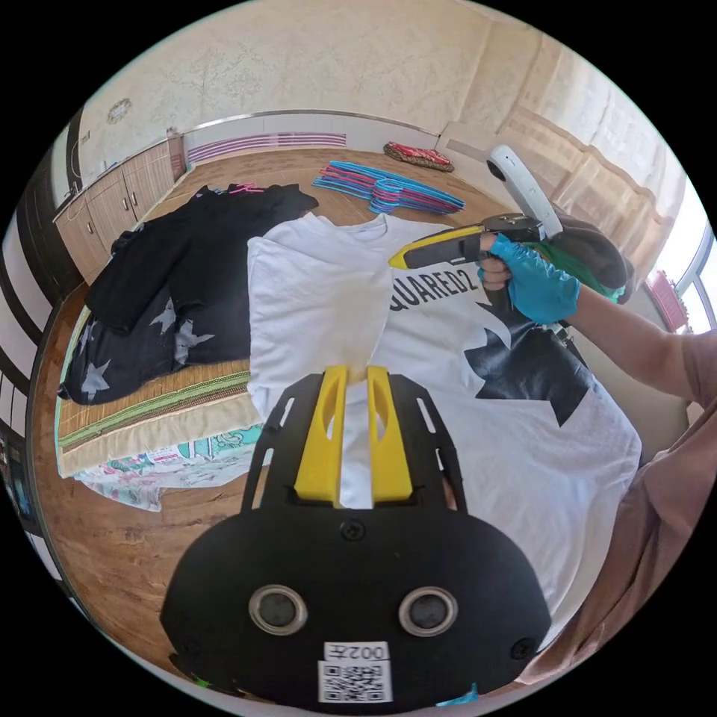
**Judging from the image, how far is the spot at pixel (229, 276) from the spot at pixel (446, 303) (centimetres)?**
36 centimetres.

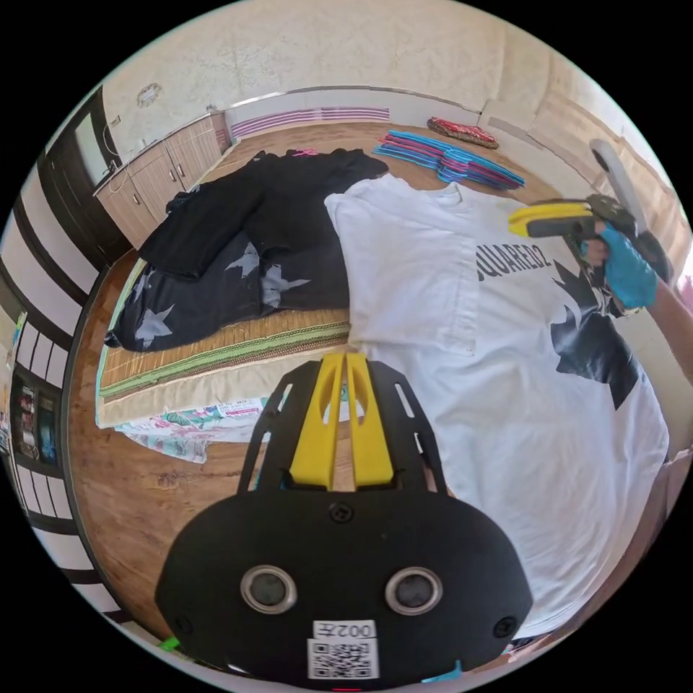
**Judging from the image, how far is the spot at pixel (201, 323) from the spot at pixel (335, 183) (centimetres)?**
37 centimetres.

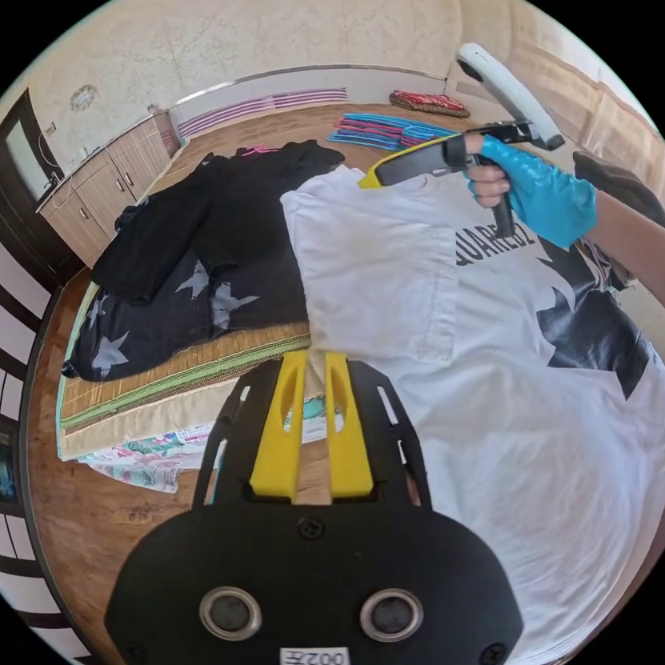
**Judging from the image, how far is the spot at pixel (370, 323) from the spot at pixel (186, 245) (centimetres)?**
32 centimetres.

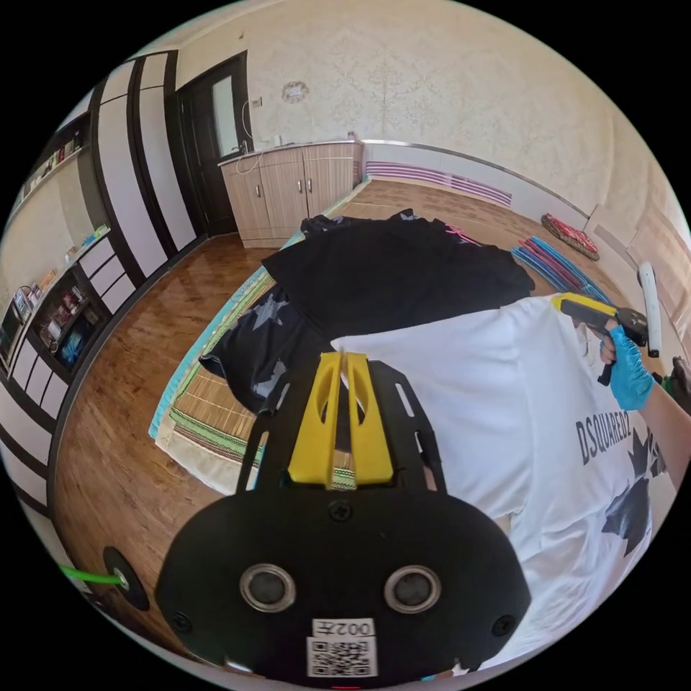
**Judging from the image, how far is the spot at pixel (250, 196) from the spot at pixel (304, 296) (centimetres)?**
178 centimetres.

